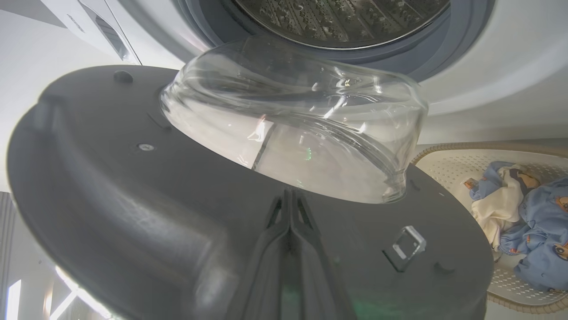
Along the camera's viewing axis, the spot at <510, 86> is 23.3cm out.
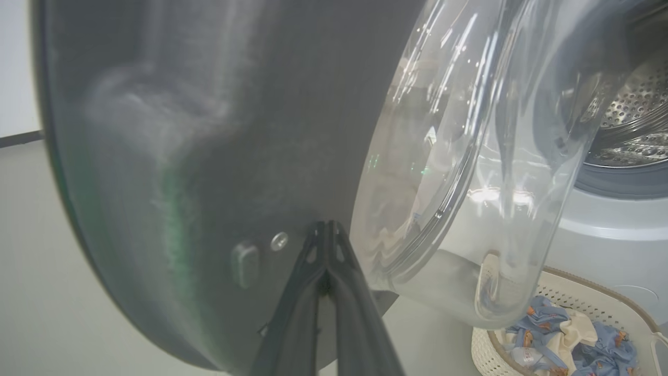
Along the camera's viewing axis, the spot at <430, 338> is 51.8cm out.
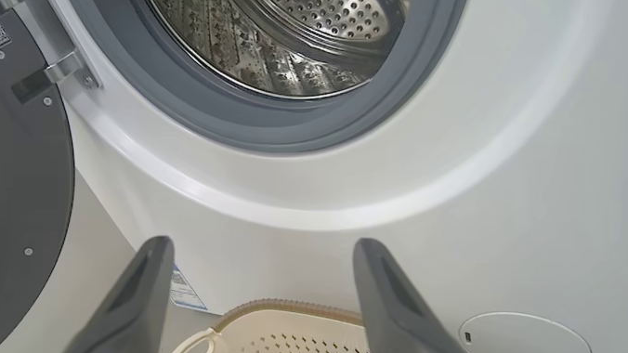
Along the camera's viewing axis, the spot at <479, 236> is 36.1cm out.
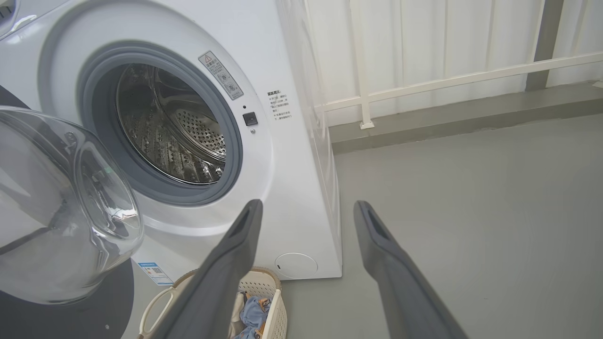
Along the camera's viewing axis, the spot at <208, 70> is 35.4cm out.
